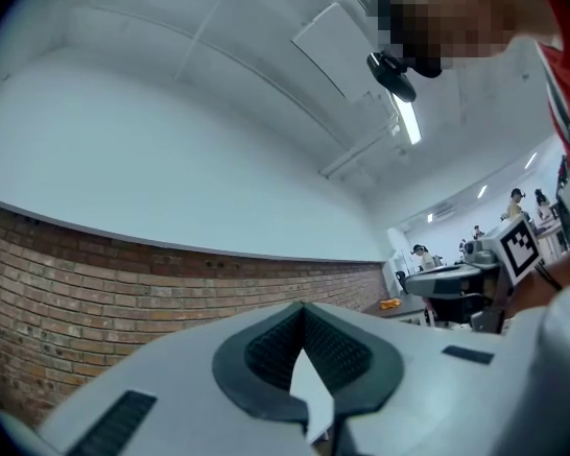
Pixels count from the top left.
1. Estimate depth: the spot at pixel 212,228. Report lengths in meters.
0.9 m
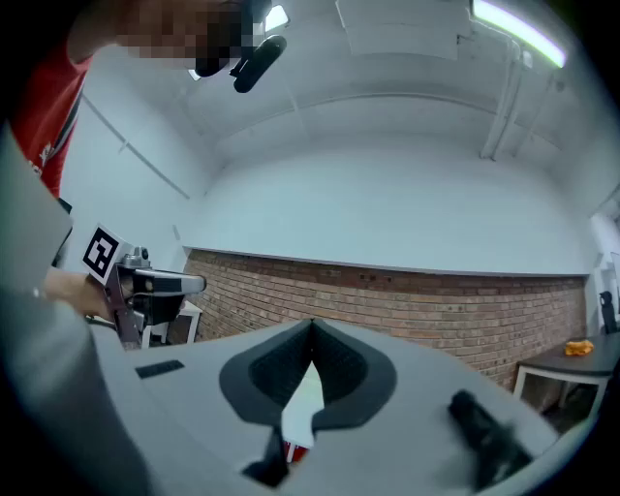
2. Estimate depth: the spot at pixel 440,263. Report lengths in meters.
0.8 m
